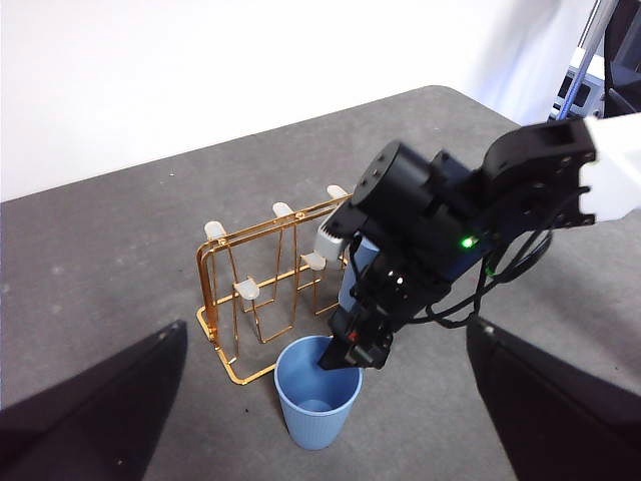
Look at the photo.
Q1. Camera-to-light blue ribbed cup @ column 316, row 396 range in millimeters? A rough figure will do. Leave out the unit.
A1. 497

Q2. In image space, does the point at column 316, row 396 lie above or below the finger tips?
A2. below

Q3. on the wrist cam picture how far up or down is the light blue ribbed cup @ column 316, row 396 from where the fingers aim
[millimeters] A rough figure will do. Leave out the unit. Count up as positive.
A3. -261

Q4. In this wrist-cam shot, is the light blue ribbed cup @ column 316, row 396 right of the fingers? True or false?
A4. false

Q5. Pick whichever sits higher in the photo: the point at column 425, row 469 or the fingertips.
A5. the fingertips

